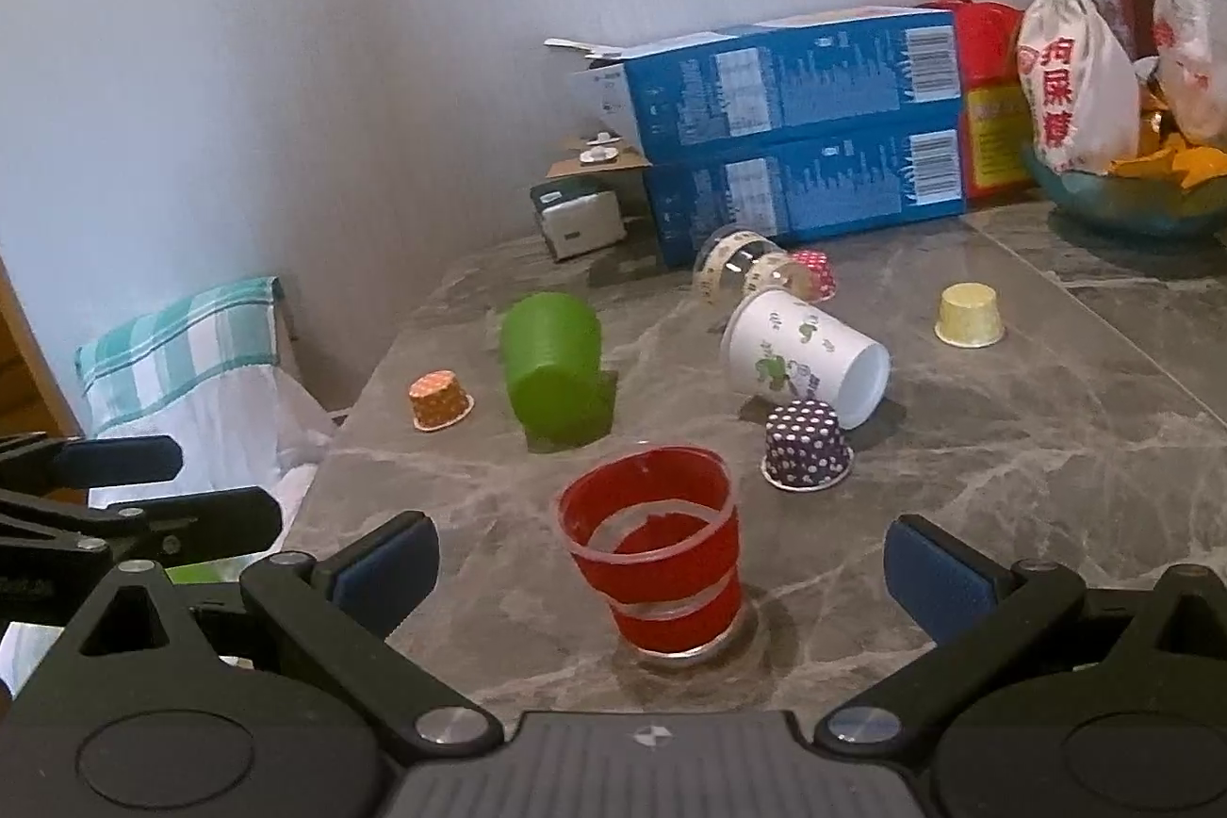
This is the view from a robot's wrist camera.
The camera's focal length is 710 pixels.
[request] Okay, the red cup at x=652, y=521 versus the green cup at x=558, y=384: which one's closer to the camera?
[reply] The red cup.
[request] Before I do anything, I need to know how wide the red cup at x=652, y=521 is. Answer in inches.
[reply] 2.4 in.
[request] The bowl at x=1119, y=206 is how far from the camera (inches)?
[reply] 18.4 in.
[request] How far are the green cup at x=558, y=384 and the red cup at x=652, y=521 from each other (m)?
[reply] 0.169 m.
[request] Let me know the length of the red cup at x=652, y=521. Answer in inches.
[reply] 3.4 in.
